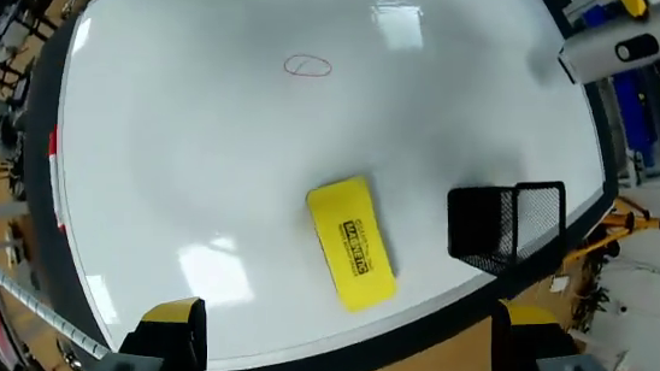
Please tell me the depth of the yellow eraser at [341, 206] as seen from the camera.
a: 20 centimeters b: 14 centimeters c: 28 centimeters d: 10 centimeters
a
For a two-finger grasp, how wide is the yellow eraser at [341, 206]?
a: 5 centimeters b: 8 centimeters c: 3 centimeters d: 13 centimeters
a
